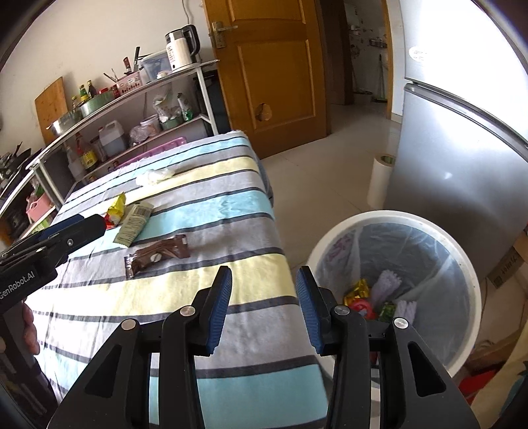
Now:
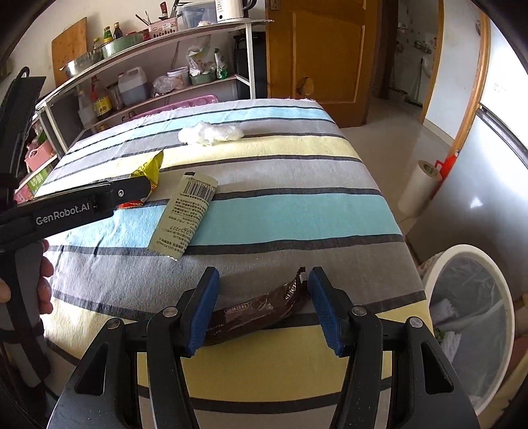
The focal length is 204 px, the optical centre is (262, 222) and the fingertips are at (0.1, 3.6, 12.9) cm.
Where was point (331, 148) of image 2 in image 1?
[230, 167]
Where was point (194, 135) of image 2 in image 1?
[145, 179]
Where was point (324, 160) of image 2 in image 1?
[221, 177]
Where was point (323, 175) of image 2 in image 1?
[216, 187]
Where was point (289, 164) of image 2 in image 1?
[196, 186]
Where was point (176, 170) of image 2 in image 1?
[134, 204]
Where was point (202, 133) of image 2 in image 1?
[149, 177]
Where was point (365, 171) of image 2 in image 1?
[253, 176]
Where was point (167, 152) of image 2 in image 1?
[131, 193]
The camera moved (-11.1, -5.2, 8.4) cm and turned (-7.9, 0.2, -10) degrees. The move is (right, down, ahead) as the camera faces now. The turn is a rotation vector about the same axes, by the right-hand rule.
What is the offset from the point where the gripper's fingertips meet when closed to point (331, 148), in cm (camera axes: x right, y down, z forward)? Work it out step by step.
Match in image 1: (230, 167)
Lens distortion: too large to triangulate
Depth ≈ 21.2 cm
Right of the camera ≈ 7.8 cm
Down from the camera ≈ -8.3 cm
Offset = (right, down, depth) - fingertips = (7.8, -8.3, 21.2) - (0.1, 3.6, 12.9) = (7.7, -11.9, 8.3) cm
Between the fingers? no
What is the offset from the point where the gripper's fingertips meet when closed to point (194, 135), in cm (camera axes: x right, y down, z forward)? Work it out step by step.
Match in image 1: (145, 179)
Lens distortion: too large to triangulate
Depth ≈ 21.0 cm
Right of the camera ≈ -7.9 cm
Down from the camera ≈ -10.0 cm
Offset = (right, down, depth) - fingertips = (-7.9, -10.0, 21.0) - (0.1, 3.6, 12.9) = (-8.0, -13.6, 8.1) cm
Between the fingers? no
